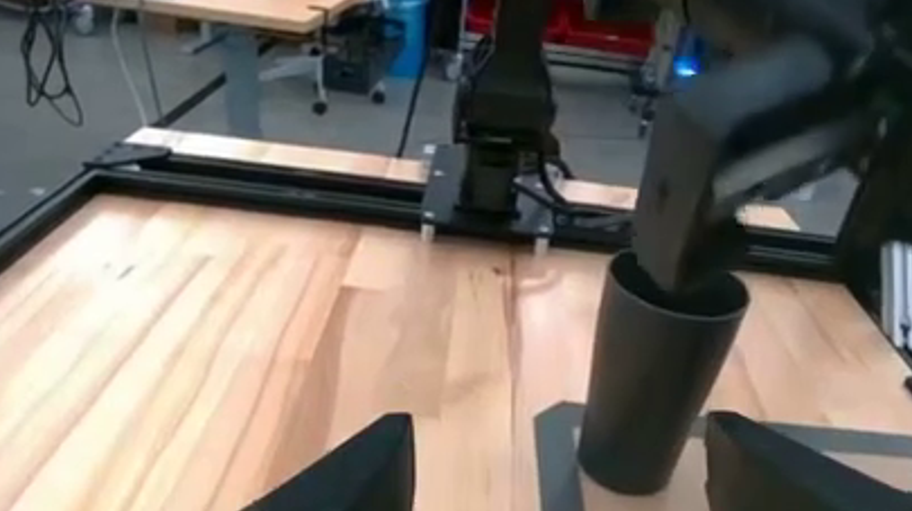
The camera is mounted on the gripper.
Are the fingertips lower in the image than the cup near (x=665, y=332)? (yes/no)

Yes

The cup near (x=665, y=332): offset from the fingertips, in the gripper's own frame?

Right: 7.2 cm / down: 7.4 cm / forward: 24.7 cm

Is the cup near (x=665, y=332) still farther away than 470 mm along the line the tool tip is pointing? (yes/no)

No

